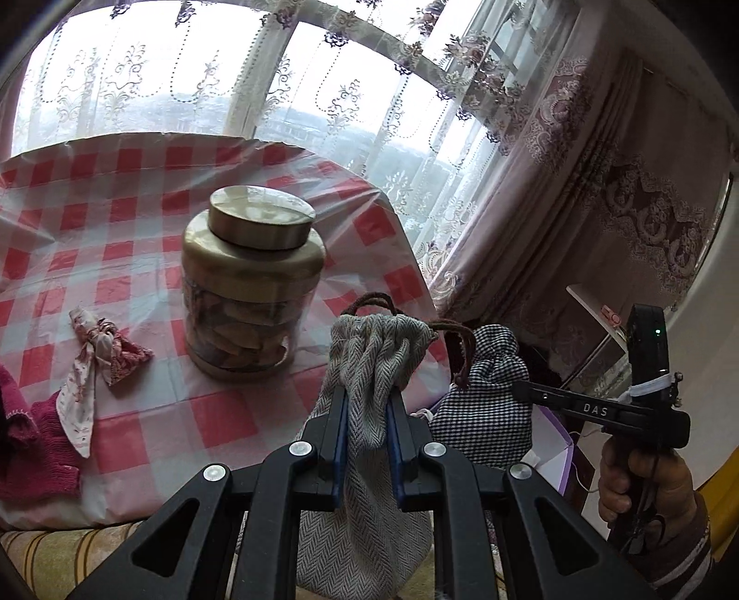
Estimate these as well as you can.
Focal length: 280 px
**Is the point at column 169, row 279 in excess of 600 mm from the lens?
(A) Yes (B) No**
(B)

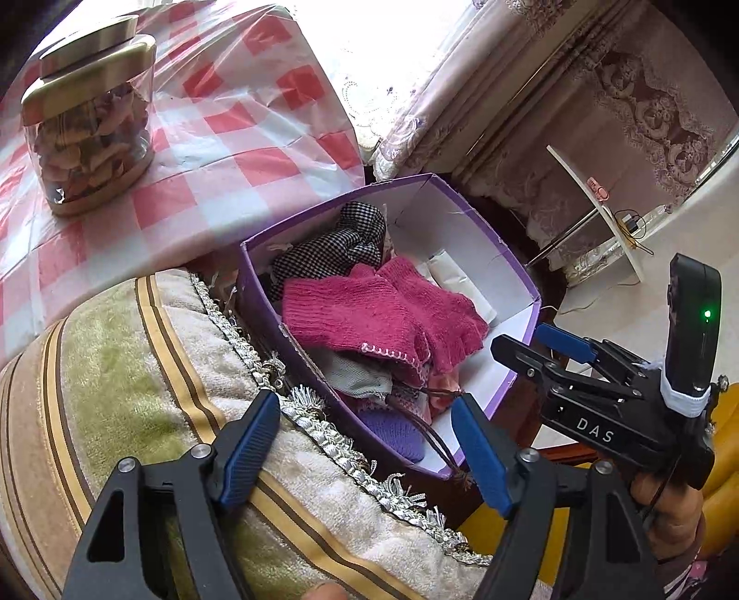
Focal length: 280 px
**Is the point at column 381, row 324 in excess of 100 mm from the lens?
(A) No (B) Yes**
(B)

